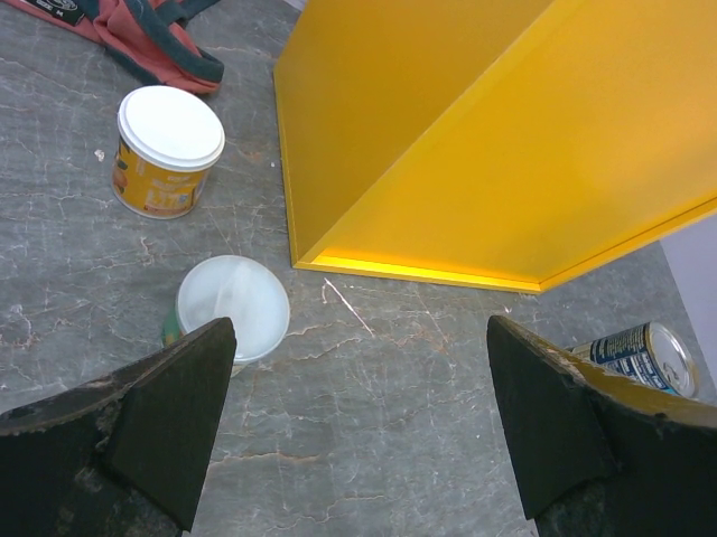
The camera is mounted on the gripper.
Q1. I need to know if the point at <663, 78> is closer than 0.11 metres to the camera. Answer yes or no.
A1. no

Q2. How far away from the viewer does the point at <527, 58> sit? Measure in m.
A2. Looks like 0.214 metres.

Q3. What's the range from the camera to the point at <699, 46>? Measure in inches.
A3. Around 8.9 inches.

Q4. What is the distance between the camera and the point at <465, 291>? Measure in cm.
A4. Around 49.1 centimetres.

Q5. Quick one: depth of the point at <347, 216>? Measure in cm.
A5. Close to 31.8 centimetres.

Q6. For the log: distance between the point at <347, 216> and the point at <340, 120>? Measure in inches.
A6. About 3.0 inches, straight-line.

